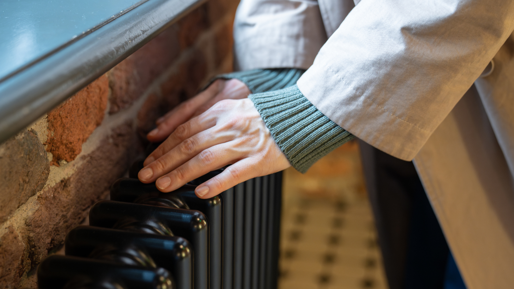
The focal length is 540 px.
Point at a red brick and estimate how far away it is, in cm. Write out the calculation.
Location: (76, 120)
Opposite edges: (52, 163), (106, 76)
Span in the image = √((106 - 52)² + (163 - 76)²) = 102 px
True span ≈ 11.8 cm
Depth = focal length · true span / span in the image = 540 · 11.8 / 102 = 62.5 cm
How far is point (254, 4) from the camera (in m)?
0.824
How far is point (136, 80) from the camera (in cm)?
75.1
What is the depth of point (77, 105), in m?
0.627
